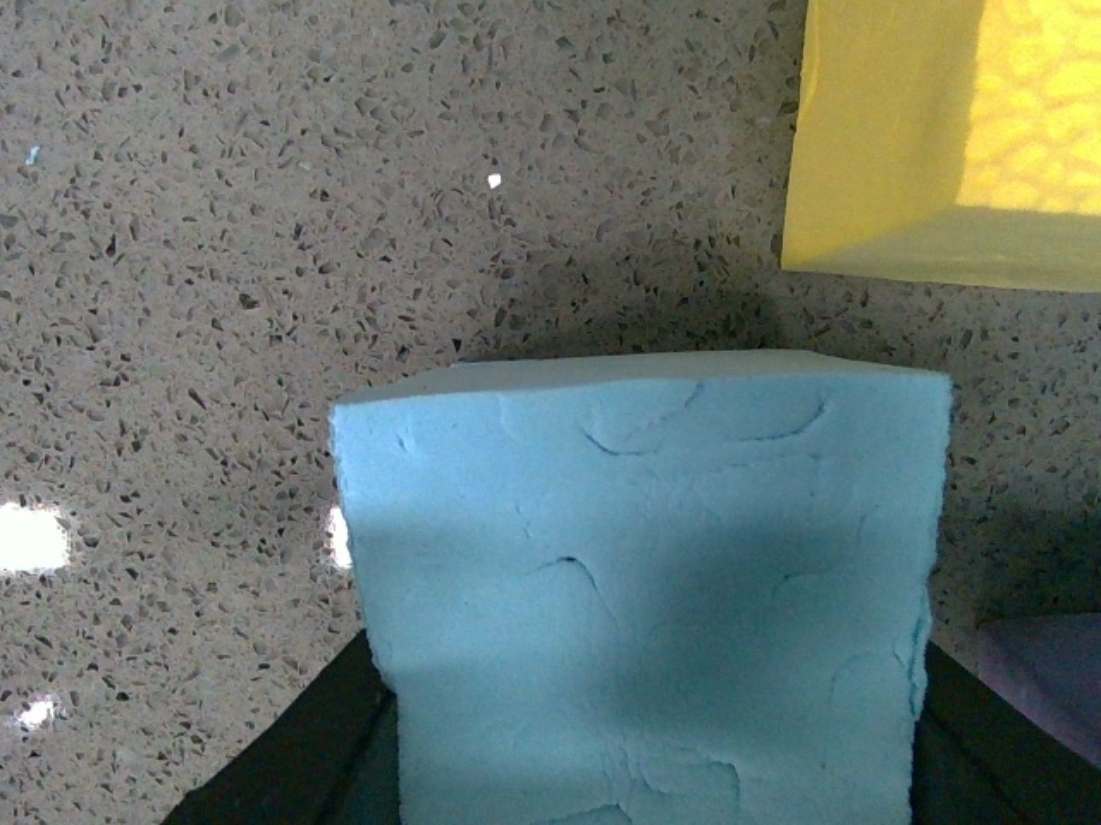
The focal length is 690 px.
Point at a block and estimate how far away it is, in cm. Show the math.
Location: (640, 568)
Edge pixels: (360, 587), (924, 587)
Span in the image = 924 - 360 = 564 px
True span ≈ 5.7 cm
Distance = focal length × true span / span in the image = 690 × 5.7 / 564 = 7.0 cm
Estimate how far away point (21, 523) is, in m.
0.132
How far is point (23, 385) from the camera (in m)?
0.128
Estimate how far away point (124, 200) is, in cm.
12.2
